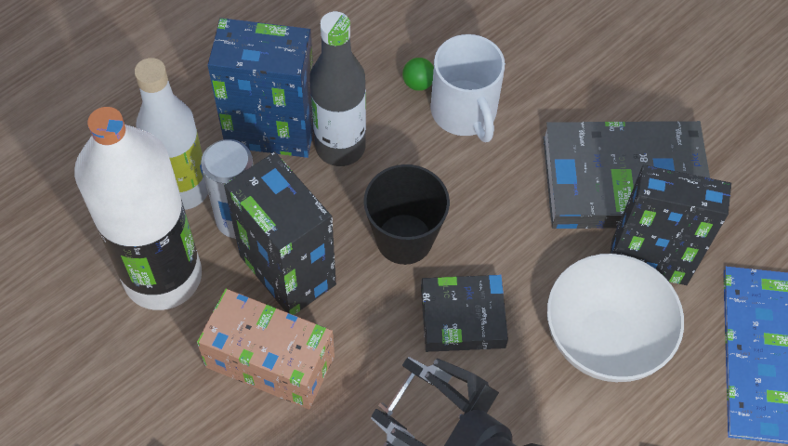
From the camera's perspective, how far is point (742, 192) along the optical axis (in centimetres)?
134.2

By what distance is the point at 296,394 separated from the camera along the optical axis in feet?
3.871

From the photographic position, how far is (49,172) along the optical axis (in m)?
1.338

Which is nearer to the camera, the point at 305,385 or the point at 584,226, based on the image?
the point at 305,385

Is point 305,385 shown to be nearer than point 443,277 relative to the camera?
Yes

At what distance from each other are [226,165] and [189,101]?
8.93 inches

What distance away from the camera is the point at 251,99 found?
1.259 meters

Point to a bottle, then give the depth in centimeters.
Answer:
(338, 95), 122.2 centimeters

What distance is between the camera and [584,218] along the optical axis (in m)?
1.295

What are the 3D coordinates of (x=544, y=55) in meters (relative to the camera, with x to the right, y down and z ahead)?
(0.186, -0.208, 1.429)

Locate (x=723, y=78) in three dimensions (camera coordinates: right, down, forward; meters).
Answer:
(0.406, -0.178, 1.417)

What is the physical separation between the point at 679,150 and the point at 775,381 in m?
0.284

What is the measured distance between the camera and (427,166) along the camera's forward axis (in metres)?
1.350

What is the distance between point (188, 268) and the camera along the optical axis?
121.9 cm

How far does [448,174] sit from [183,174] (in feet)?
1.009

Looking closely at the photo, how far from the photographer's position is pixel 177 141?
3.926 feet

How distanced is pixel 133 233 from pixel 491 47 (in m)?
0.477

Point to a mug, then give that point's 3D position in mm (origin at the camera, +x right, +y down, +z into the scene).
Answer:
(467, 72), at (89, -181, 1390)
